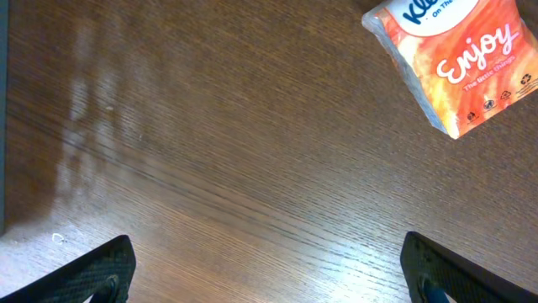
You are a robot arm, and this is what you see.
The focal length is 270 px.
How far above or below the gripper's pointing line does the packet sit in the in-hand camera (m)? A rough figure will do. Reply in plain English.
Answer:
The packet is 0.06 m up.
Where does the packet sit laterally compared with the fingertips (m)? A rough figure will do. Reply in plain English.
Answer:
About 0.08 m right.
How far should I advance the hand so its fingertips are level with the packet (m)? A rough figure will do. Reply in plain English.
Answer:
Around 0.05 m to go.
